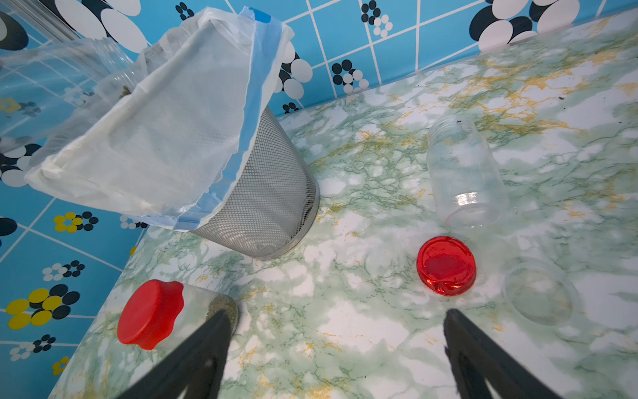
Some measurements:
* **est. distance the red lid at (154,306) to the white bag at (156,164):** 0.165 metres
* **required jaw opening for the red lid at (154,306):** 0.065 metres
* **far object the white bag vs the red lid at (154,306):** the red lid
